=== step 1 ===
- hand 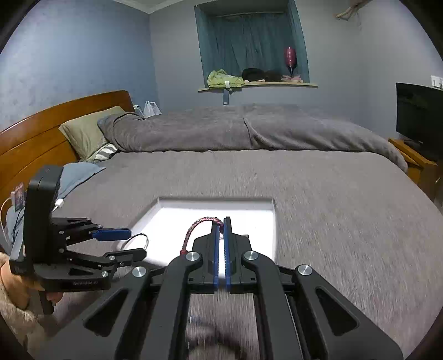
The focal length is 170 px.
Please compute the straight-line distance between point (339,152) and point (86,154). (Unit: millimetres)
Looks like 1512 mm.
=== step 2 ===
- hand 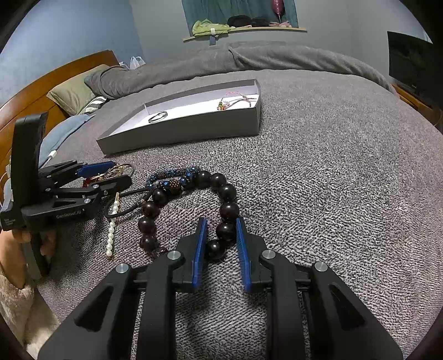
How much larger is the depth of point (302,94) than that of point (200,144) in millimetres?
Point (302,94) sits 96 mm further back.
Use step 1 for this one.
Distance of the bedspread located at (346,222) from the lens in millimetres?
Somewhere near 269 mm.
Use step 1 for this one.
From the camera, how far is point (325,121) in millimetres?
The camera is 681 mm from point (325,121).
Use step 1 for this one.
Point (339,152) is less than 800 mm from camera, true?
Yes.
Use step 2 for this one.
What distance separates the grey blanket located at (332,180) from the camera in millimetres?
I'd estimate 126 mm.
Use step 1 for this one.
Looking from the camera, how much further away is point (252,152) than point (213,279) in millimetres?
Roughly 625 mm farther from the camera.
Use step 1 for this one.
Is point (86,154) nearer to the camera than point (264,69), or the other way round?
The nearer one is point (86,154).
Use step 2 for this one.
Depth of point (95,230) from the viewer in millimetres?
Maybe 142 mm.
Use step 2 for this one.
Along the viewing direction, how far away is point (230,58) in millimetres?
The camera is 620 mm from point (230,58).
